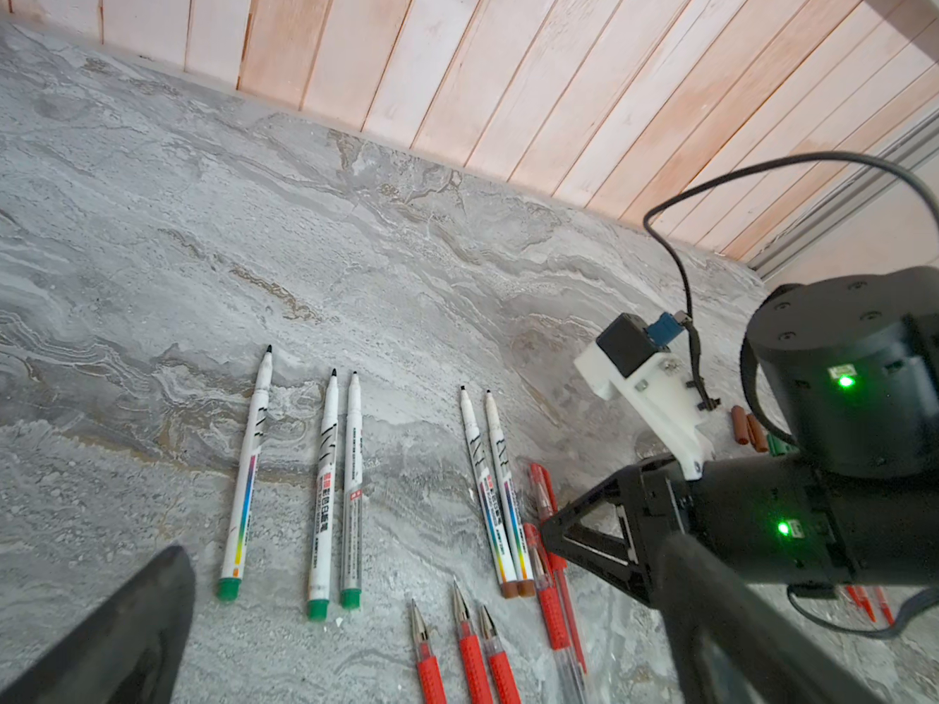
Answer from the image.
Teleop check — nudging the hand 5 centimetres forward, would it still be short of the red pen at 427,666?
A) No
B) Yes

B

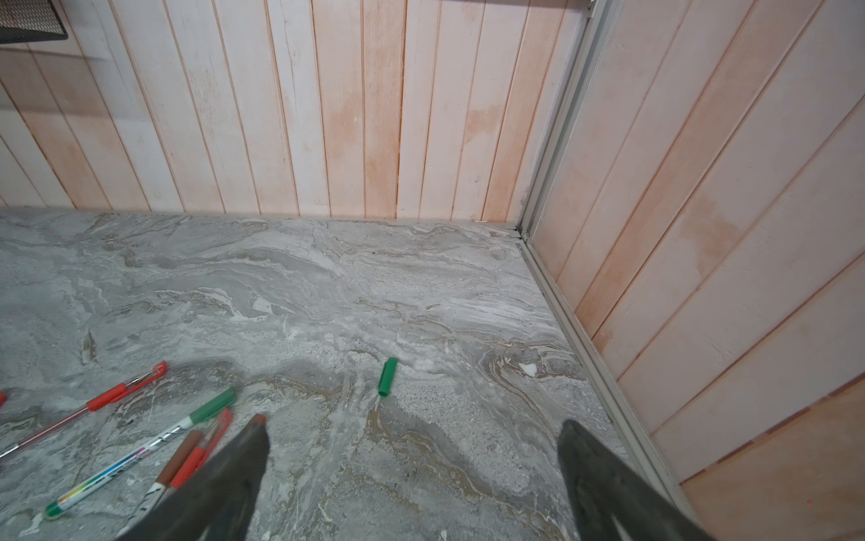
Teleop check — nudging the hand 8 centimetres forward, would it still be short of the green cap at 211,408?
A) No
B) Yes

B

